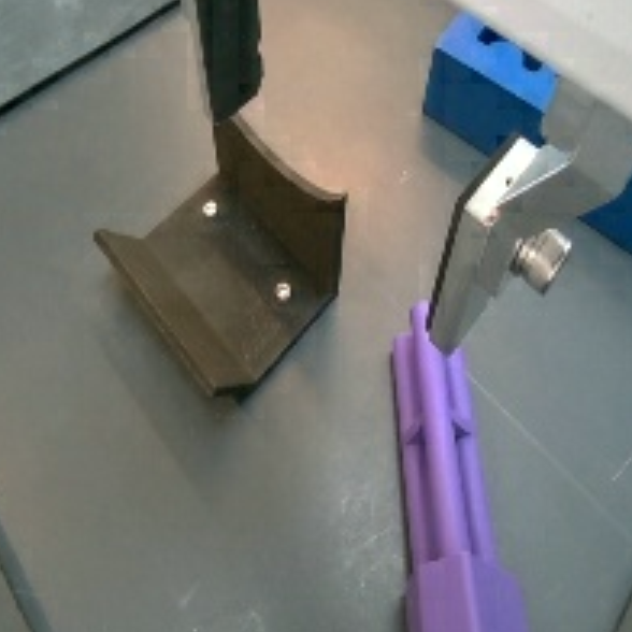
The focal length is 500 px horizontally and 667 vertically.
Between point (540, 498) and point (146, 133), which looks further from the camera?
point (146, 133)

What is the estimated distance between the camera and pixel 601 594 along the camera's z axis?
0.27 meters

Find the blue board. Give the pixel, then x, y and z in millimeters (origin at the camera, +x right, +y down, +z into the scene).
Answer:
(482, 104), at (127, -122, 382)

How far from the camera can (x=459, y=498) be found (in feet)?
0.81

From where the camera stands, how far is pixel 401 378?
12.00 inches

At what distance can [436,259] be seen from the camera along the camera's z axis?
36.0 cm

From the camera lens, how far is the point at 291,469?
294mm

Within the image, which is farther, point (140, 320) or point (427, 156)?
point (427, 156)

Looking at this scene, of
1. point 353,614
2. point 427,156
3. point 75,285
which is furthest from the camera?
point 427,156

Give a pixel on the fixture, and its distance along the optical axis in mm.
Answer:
(227, 282), 337 mm

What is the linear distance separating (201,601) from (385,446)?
0.12 metres

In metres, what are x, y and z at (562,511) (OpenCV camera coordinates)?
(0.140, 0.083, 0.289)

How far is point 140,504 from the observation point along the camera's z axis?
0.28 meters

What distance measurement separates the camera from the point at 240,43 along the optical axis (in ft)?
0.54

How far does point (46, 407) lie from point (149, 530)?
9.1cm

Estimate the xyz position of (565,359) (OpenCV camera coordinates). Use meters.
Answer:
(0.162, 0.021, 0.329)

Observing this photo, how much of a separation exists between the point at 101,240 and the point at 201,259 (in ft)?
0.21

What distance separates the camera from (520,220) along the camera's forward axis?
0.347 ft

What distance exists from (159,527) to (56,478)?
0.215ft
